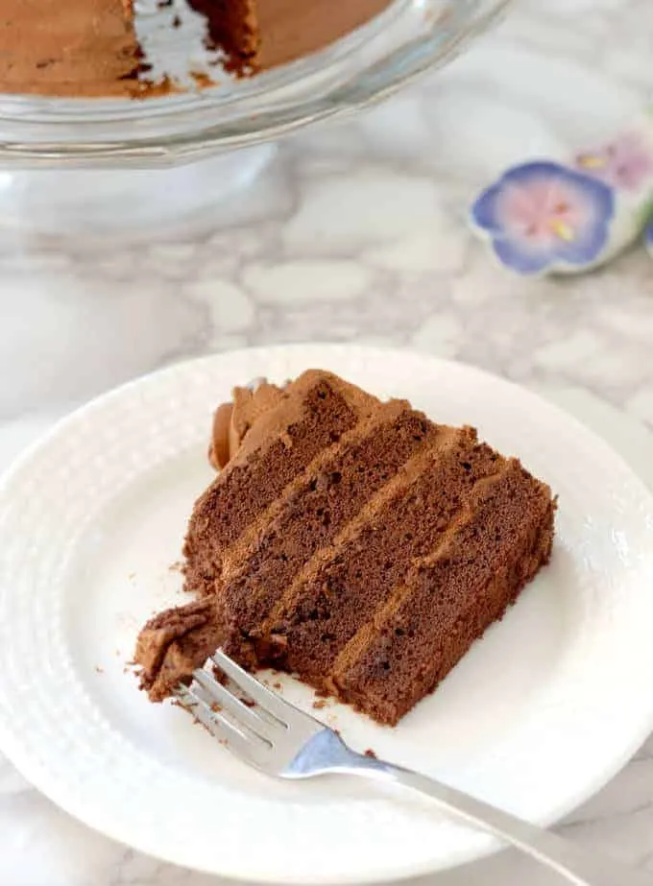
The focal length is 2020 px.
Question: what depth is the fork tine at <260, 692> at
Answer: About 63 cm.

